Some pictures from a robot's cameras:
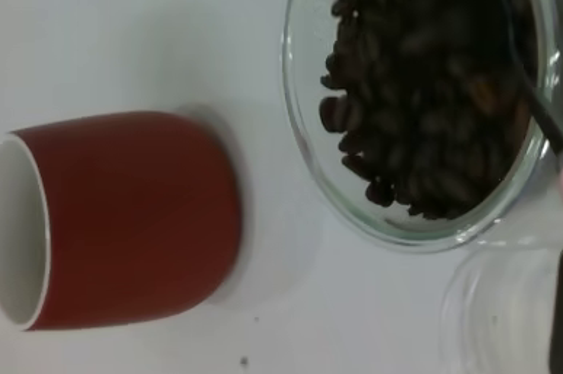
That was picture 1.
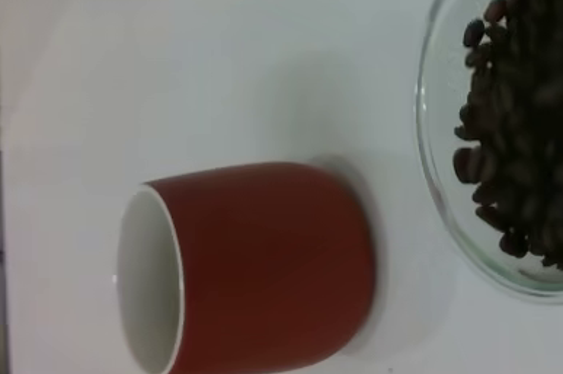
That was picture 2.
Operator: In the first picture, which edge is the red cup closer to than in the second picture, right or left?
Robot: left
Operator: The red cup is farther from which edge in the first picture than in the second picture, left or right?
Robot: right
